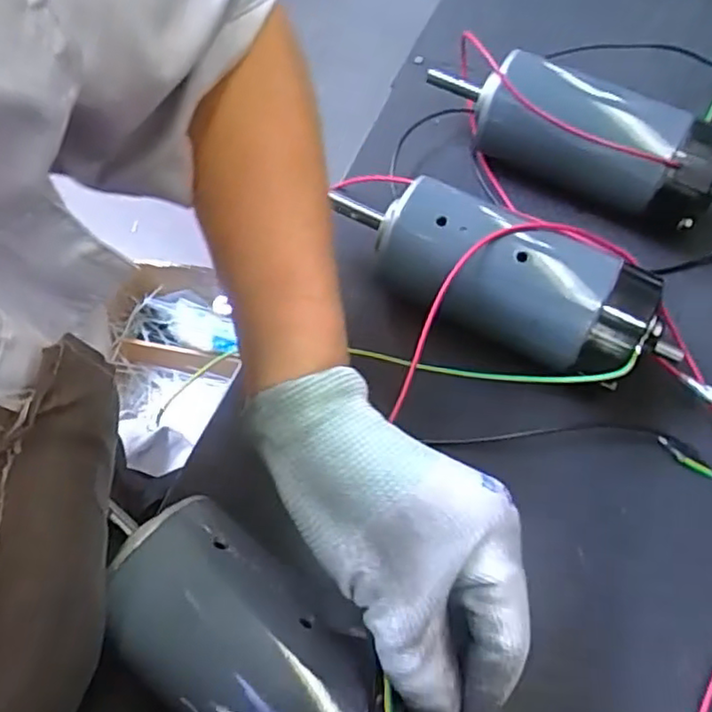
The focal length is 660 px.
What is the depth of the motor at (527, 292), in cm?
39.5
